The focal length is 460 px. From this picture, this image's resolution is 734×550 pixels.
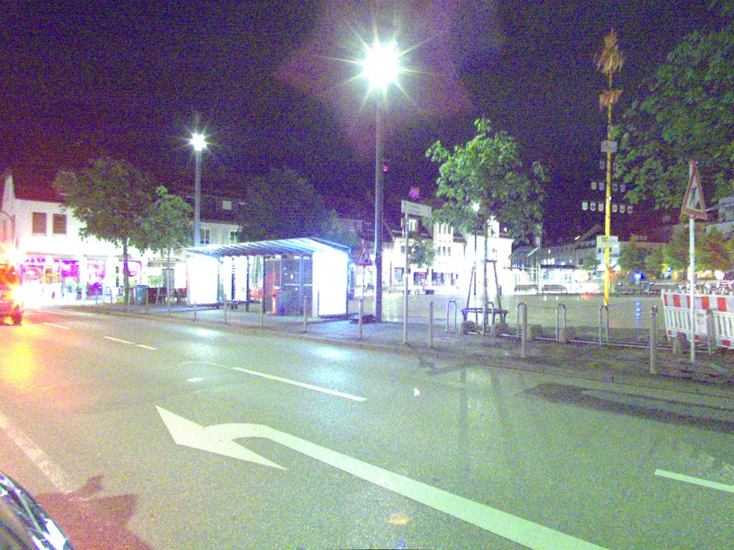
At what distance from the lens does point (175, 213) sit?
24.1 m

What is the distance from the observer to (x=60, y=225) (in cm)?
3475

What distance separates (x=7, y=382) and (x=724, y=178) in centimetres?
1178

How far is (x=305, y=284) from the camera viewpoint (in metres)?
18.8

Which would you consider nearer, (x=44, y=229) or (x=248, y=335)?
(x=248, y=335)

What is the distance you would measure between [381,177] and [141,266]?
30272 millimetres

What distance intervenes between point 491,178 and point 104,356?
31.2 ft

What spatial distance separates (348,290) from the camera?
15.2m

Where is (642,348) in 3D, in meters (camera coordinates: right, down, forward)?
(5.27, 1.36, 8.56)

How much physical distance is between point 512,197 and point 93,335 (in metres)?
11.3

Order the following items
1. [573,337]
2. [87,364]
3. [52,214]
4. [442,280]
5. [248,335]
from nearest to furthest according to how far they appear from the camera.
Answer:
1. [87,364]
2. [573,337]
3. [248,335]
4. [52,214]
5. [442,280]

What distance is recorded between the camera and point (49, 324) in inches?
605

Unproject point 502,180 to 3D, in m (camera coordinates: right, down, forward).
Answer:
(3.35, -2.27, 11.18)

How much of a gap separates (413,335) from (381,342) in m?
1.51

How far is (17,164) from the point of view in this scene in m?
35.0

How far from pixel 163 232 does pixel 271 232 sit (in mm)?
8371

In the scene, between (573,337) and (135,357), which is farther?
(573,337)

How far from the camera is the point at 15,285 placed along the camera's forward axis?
14.8 meters

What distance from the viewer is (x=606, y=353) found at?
8259 mm

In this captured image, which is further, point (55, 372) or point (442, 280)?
point (442, 280)

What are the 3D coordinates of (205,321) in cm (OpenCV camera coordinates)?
(-543, 152, 1566)

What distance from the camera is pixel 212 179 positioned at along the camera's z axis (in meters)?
44.9

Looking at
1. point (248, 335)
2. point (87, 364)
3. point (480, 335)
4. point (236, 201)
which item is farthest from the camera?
point (236, 201)
